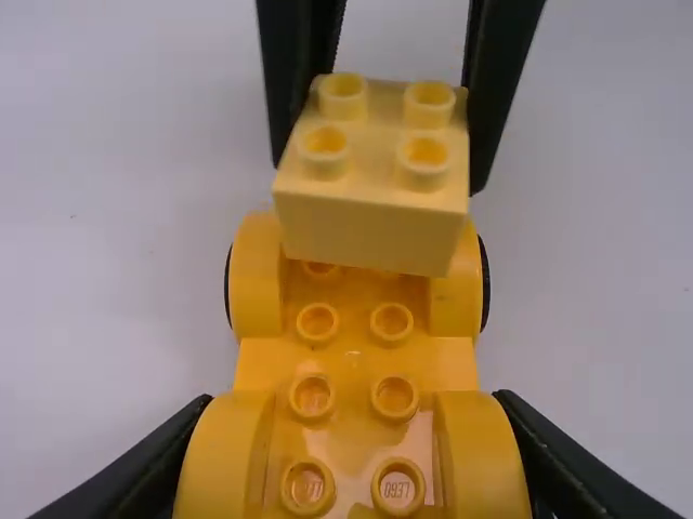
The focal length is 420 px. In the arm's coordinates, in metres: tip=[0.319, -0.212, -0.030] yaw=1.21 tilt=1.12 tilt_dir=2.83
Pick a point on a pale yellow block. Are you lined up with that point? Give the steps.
Pale yellow block: pixel (370, 222)
Spot straight below the gripper: (358, 416)
Error right in the picture ~ 0.007 m
Error up in the picture ~ 0.020 m
Picture right, in the arm's axes = (cos(yaw), sin(yaw)) = (cos(1.21), sin(1.21)) = (0.353, 0.936)
Picture up, in the arm's axes = (-sin(yaw), cos(yaw)) = (-0.936, 0.353)
Move = error right * picture right + error up * picture up = 0.007 * (0.353, 0.936) + 0.020 * (-0.936, 0.353) = (-0.016, 0.014) m
Target = tip + move = (0.319, -0.212) + (-0.016, 0.014) = (0.303, -0.198) m
Distance to move = sqrt((-0.016)**2 + 0.014**2) = 0.021 m
Lined up (within 0.02 m)? 0.021 >= 0.02, so no
